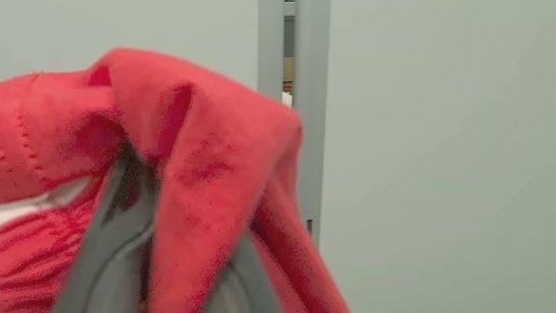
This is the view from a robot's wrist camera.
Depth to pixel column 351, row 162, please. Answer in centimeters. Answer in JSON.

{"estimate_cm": 63.5}

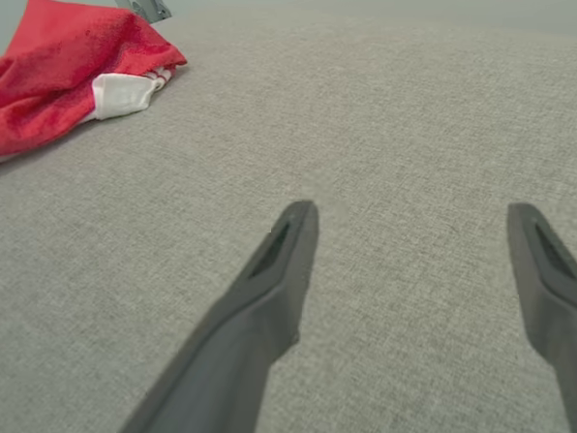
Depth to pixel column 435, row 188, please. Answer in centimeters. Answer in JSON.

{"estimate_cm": 21.4}

